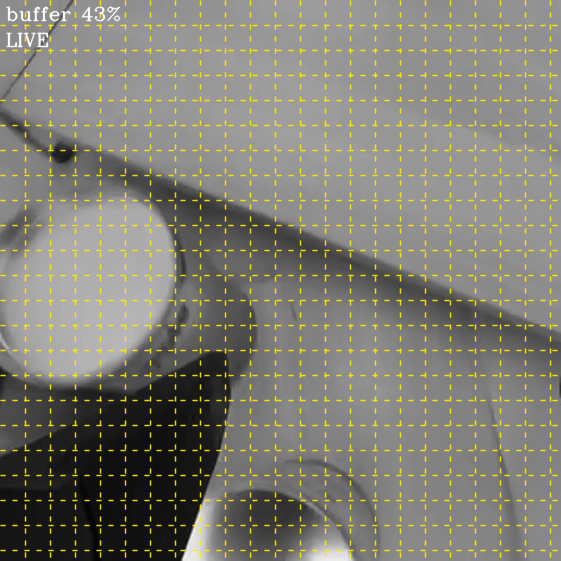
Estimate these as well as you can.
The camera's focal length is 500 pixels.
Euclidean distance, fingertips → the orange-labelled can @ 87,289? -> 10.7 centimetres
